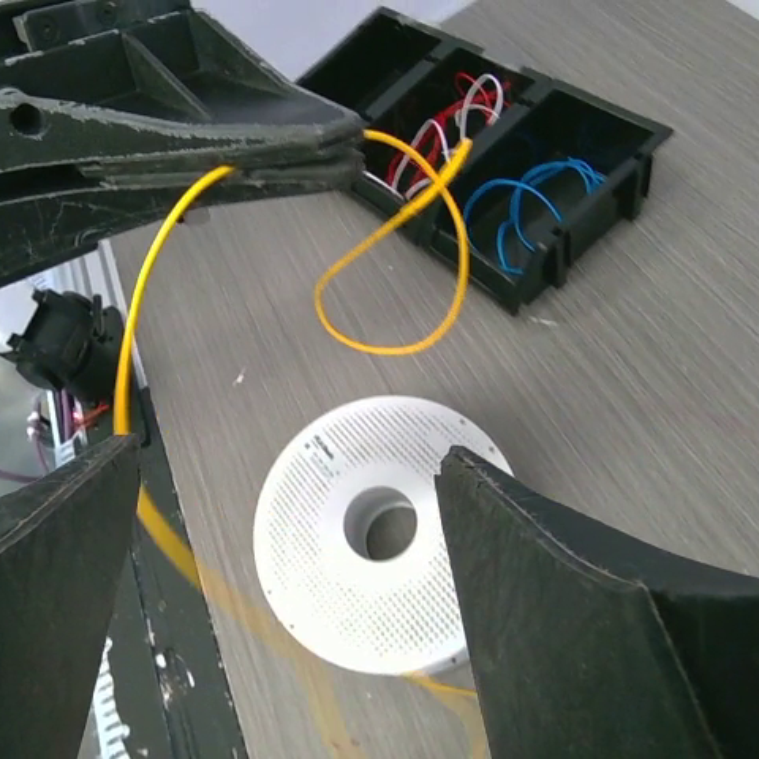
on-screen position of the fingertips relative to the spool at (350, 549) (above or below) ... Above.
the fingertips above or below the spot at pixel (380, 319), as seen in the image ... Below.
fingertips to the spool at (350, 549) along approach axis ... 4.3 in.
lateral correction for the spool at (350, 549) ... Right.
